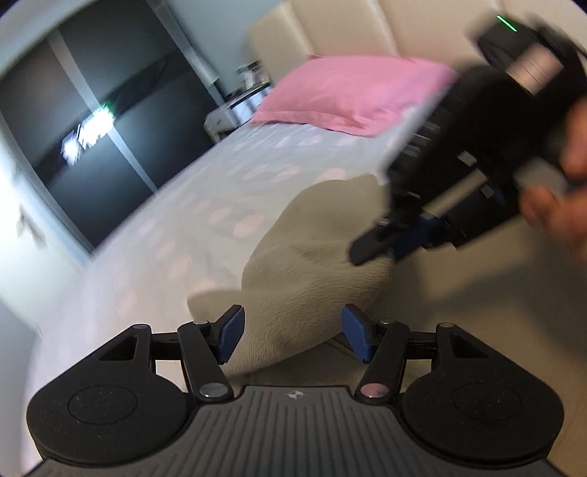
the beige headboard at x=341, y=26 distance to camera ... 0.884 m
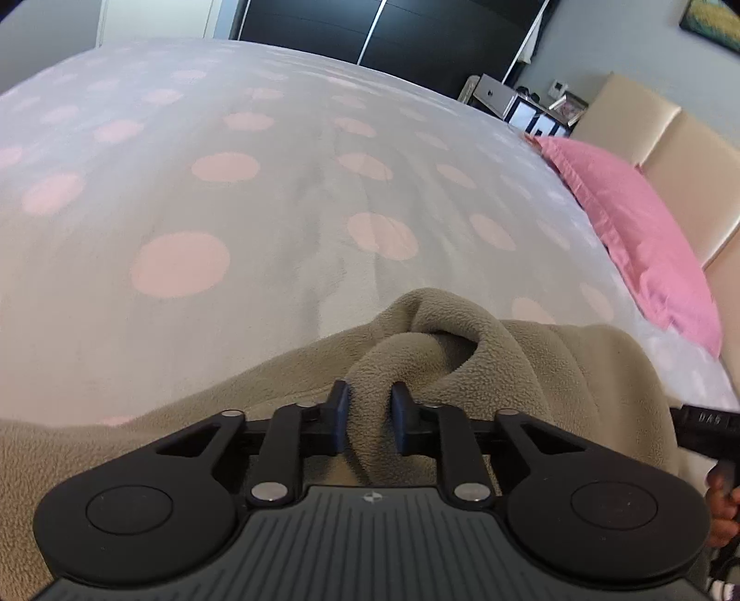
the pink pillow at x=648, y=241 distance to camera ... 0.585 m
